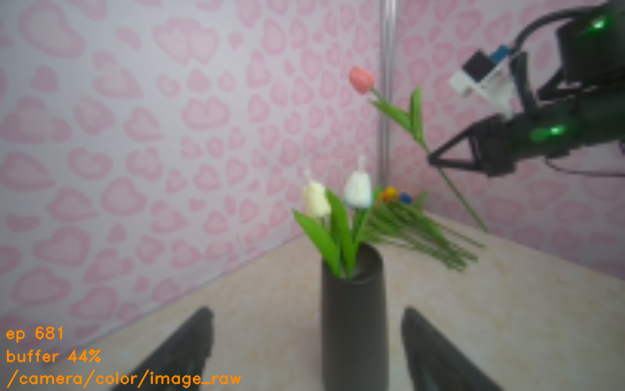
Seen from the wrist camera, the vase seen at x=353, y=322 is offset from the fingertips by 56 mm to the right.
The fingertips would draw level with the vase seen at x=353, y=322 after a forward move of 94 mm.
